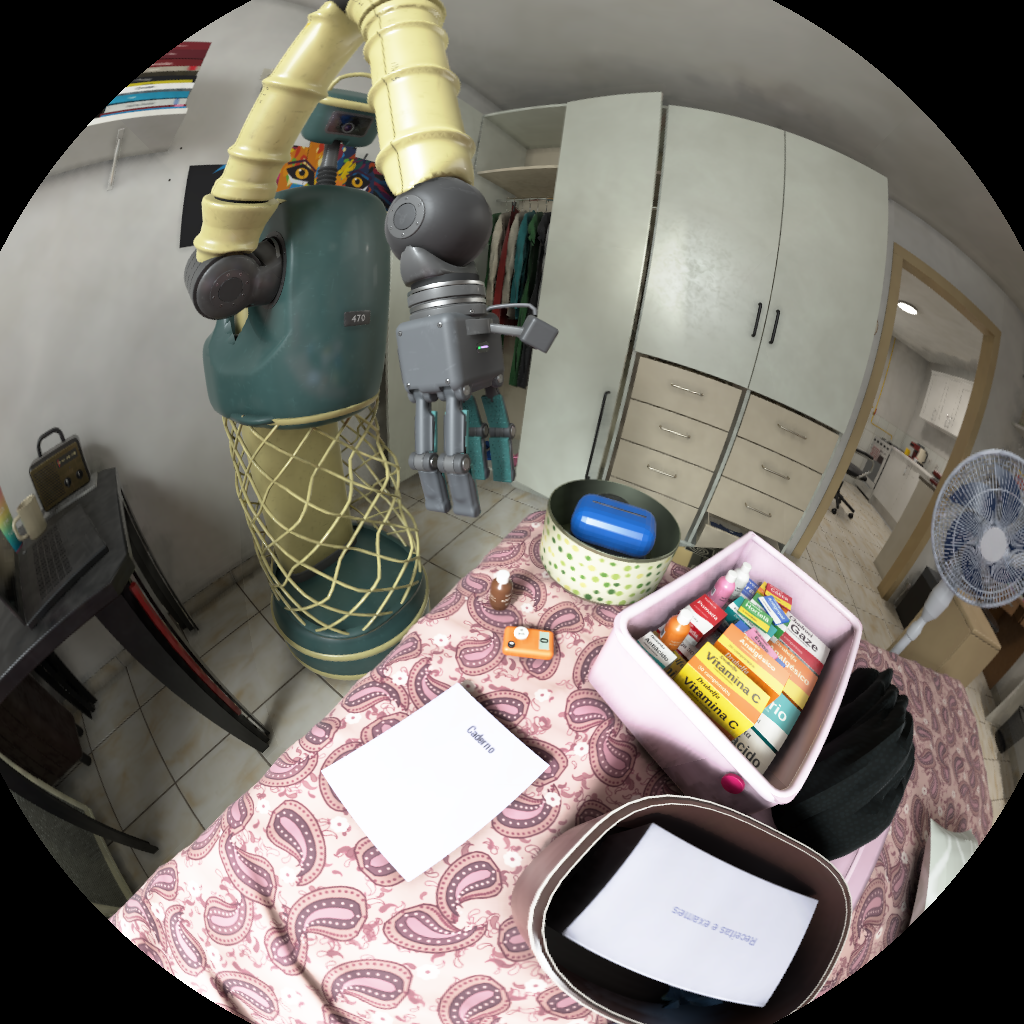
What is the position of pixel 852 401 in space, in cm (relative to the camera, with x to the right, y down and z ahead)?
(142.3, -46.2, 89.1)

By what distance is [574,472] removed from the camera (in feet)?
5.422

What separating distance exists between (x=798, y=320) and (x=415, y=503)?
79.00 inches

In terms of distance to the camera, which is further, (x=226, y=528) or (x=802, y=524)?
(x=802, y=524)

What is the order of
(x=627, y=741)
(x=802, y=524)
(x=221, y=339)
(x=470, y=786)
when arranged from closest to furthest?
(x=470, y=786) < (x=627, y=741) < (x=221, y=339) < (x=802, y=524)

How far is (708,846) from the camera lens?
188 mm

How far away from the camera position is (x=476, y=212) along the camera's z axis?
184 mm

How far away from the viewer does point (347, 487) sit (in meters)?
1.594

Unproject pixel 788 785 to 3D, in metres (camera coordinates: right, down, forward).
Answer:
(0.276, 0.273, 0.186)

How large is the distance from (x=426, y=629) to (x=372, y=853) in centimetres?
31.5

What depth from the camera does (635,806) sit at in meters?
0.180

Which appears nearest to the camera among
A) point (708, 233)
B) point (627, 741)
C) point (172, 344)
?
point (627, 741)

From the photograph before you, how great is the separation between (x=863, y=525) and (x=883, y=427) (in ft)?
7.489

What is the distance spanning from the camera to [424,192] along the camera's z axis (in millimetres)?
165

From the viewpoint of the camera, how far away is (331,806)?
23.7 cm

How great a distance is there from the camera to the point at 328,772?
0.844ft

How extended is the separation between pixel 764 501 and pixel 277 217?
1.901m

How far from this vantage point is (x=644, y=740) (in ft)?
1.083

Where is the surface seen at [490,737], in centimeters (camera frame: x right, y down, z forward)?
(-2.4, 25.1, 32.9)

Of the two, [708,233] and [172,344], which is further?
[708,233]

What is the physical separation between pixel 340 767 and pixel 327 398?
1.972 ft

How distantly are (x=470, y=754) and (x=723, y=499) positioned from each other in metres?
1.541

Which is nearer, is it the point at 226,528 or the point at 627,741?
the point at 627,741
